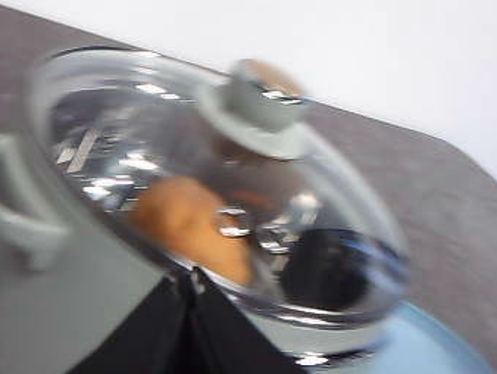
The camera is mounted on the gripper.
If the brown-tan potato @ [190, 221] and the steamer @ [36, 287] were packed in a box in reverse order from how the photo shows them, which side would the steamer @ [36, 287] be on, left or right?
A) right
B) left

A

To reach the brown-tan potato @ [190, 221] starting at the steamer @ [36, 287], which would be the wrong way to move in the image, right or left?
A) right
B) left

B

Suppose a haze effect is added that grows stronger toward the bottom of the picture; which of the steamer @ [36, 287] or the brown-tan potato @ [190, 221] looks hazier?
A) the brown-tan potato
B) the steamer

B

